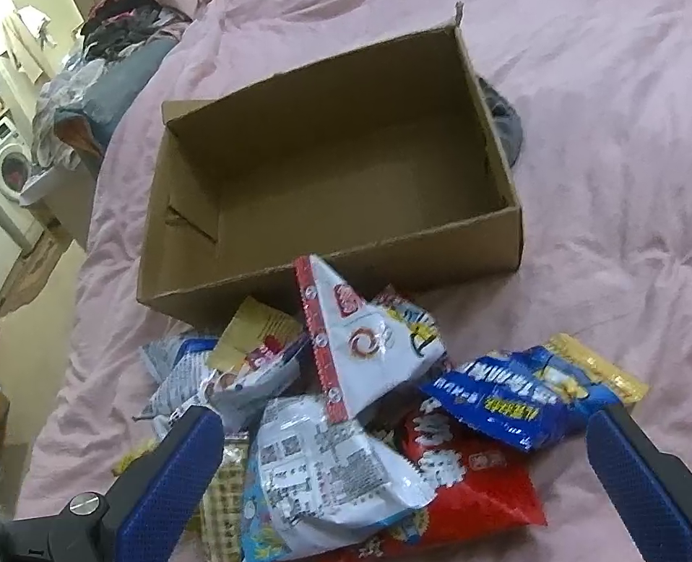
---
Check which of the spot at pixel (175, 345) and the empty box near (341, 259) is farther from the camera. the spot at pixel (175, 345)
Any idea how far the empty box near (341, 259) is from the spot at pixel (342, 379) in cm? about 8.2 cm
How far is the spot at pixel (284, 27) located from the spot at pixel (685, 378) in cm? about 103.9 cm
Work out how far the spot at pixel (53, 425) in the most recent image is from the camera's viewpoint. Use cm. about 36.7 cm
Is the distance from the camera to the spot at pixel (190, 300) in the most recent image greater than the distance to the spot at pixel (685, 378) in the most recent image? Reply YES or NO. YES
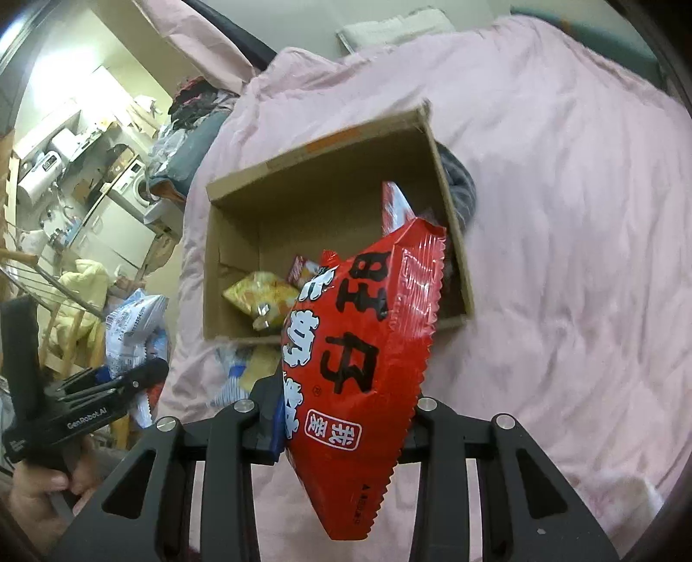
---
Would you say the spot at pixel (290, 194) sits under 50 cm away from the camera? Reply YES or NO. YES
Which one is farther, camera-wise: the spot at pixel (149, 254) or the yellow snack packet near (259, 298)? the spot at pixel (149, 254)
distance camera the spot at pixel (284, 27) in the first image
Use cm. about 92.5 cm
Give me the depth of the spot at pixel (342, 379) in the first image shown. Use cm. about 21.8 cm
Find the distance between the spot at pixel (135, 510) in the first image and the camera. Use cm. about 6.9 cm
